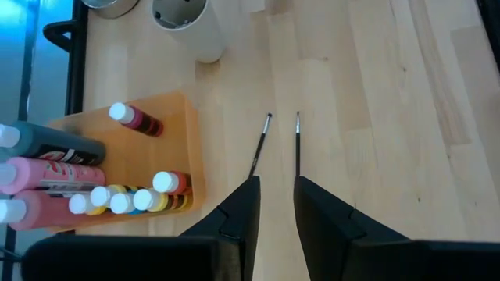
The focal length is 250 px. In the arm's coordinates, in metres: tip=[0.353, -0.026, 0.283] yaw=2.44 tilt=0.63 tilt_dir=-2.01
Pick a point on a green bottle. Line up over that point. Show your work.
Green bottle: pixel (30, 140)
Spot straight below the gripper: (295, 202)
Gap right in the picture ~ -0.343 m
Gap up in the picture ~ 0.078 m
Picture right, in the arm's axes = (cos(yaw), sin(yaw)) = (cos(2.44), sin(2.44)) = (-0.764, 0.645)
Picture up, in the arm's axes = (-sin(yaw), cos(yaw)) = (-0.645, -0.764)
Move = gap right * picture right + gap up * picture up = -0.343 * (-0.764, 0.645) + 0.078 * (-0.645, -0.764) = (0.212, -0.281) m
Goal = tip + move = (0.353, -0.026) + (0.212, -0.281) = (0.565, -0.307) m
Distance to move = sqrt(0.212**2 + (-0.281)**2) = 0.352 m
Lined up before the move (within 0.02 m)? 0.352 >= 0.02, so no
